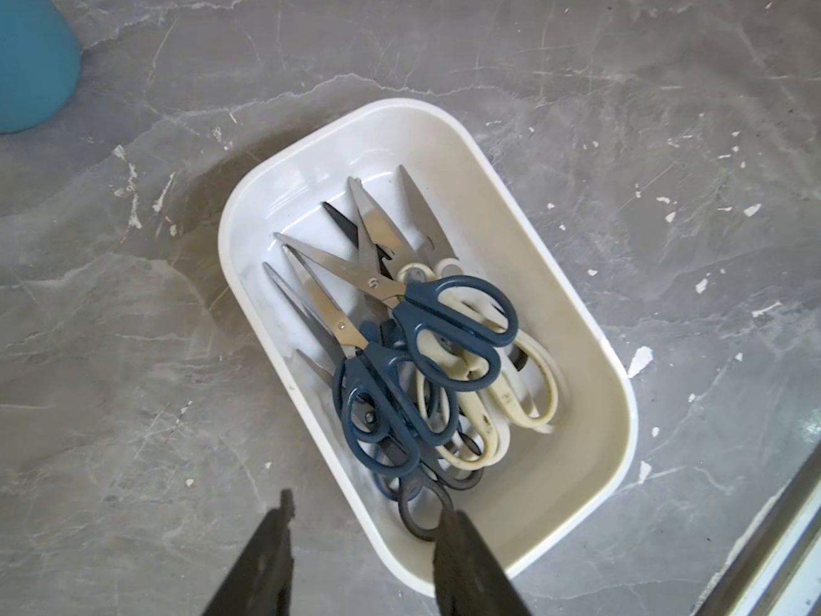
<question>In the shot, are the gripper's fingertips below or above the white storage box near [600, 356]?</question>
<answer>Below</answer>
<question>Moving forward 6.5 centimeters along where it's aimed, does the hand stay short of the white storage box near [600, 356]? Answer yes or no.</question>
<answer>Yes</answer>
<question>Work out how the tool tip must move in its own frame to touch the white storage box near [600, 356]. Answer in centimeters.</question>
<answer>13.6 centimeters right, 4.7 centimeters down, 13.4 centimeters forward</answer>
